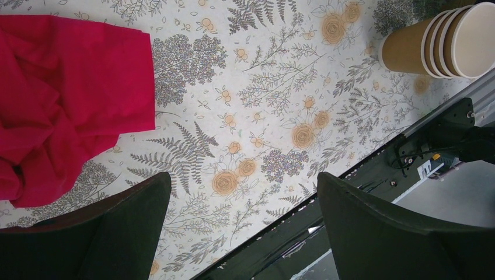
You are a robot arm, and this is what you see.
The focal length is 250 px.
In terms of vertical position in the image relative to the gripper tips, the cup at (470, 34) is further up.
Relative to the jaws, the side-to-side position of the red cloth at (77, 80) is 7.6 inches left.
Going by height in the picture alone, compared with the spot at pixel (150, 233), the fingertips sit higher.
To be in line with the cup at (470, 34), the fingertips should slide 10.7 inches right.
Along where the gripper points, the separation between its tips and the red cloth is 6.1 inches.
